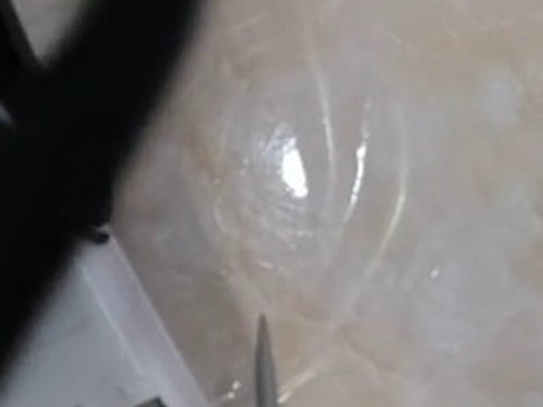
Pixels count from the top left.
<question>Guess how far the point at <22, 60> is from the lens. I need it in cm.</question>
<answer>19.2 cm</answer>
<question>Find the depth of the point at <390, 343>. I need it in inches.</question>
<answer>9.6 in</answer>
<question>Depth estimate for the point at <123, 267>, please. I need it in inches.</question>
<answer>8.3 in</answer>
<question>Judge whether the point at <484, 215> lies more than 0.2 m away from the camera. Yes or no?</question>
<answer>yes</answer>
